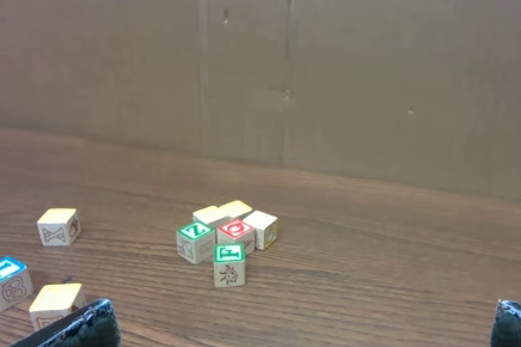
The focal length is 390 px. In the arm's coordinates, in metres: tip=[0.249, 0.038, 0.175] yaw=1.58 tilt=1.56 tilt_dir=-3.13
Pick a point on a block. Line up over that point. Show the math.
Block: at (1, 278)
Going straight down, the gripper lands: below the picture
Offset right in the picture ≈ -0.253 m
Offset up in the picture ≈ 0.191 m
Picture right, in the arm's axes = (cos(yaw), sin(yaw)) = (cos(1.58), sin(1.58)) = (-0.009, 1.000)
Picture up, in the arm's axes = (-sin(yaw), cos(yaw)) = (-1.000, -0.009)
Move = offset right * picture right + offset up * picture up = -0.253 * (-0.009, 1.000) + 0.191 * (-1.000, -0.009) = (-0.189, -0.255) m
Goal = tip + move = (0.249, 0.038) + (-0.189, -0.255) = (0.060, -0.217) m
Length of the move = sqrt((-0.189)^2 + (-0.255)^2) = 0.317 m
Lined up before the move (within 0.02 m)? 0.317 >= 0.02, so no
